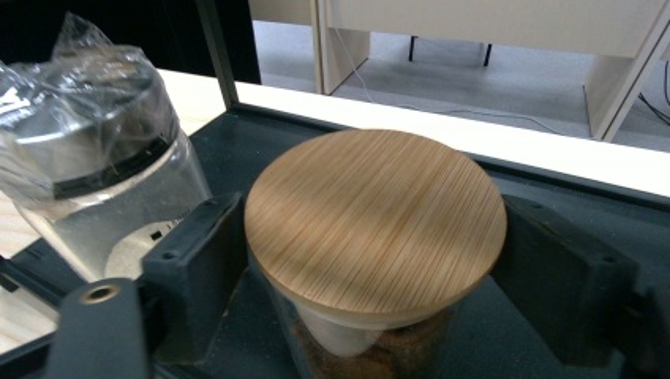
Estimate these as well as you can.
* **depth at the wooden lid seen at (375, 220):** 7.1 cm.
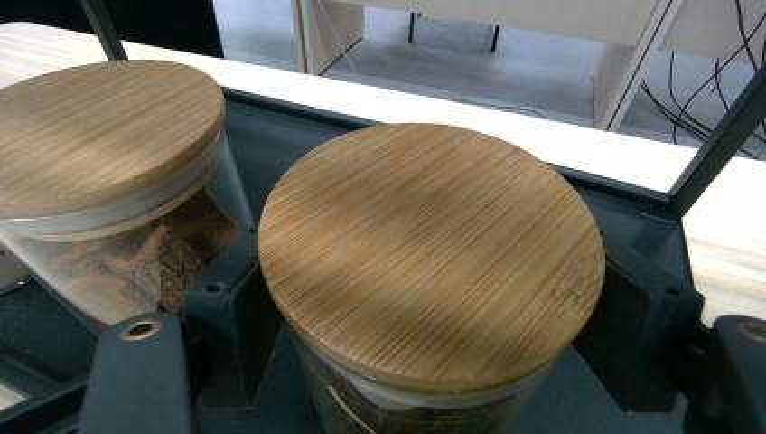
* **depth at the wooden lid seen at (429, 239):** 6.4 cm.
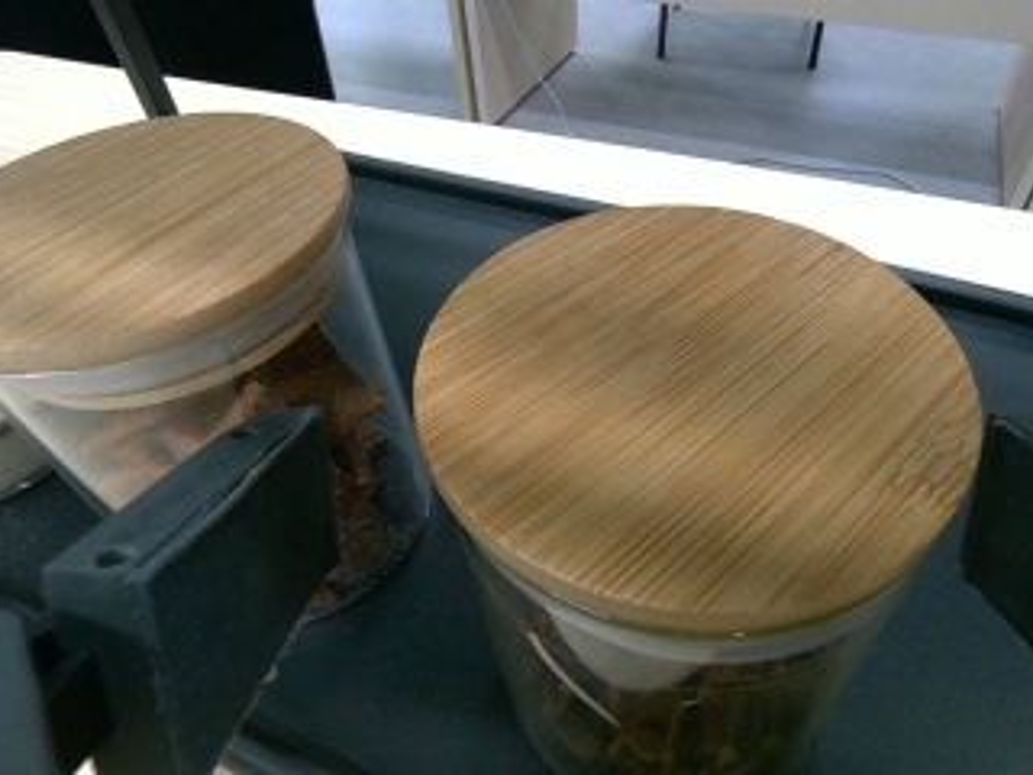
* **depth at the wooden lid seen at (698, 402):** 8.2 cm.
